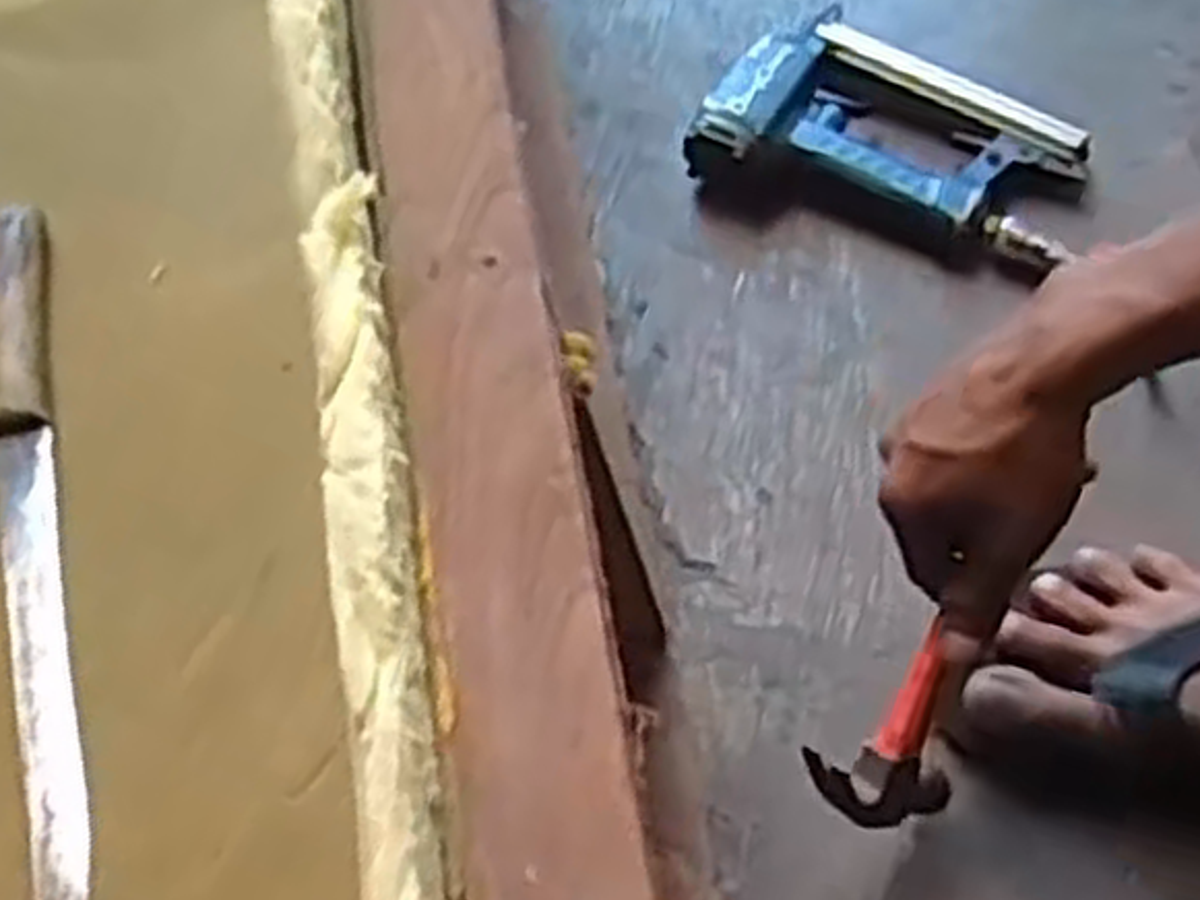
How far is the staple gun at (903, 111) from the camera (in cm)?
88.8
